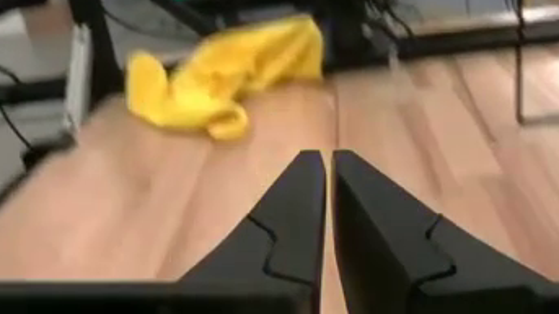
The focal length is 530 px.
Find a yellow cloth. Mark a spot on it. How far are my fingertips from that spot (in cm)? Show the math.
Where the fingertips would meet: at (334, 170), depth ≈ 10.9 cm
Yellow cloth: at (251, 57), depth ≈ 70.4 cm
Ahead = object depth - fingertip depth = 70.4 - 10.9 = 59.5 cm
Right of the fingertips ≈ -5.2 cm
Down from the fingertips ≈ -4.8 cm
Straight-line distance = √(ahead² + right² + down²) = √(59.5² + (-5.2)² + (-4.8)²) = 59.9 cm
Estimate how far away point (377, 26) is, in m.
0.752
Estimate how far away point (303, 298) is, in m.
0.037
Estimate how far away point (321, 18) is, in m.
0.746
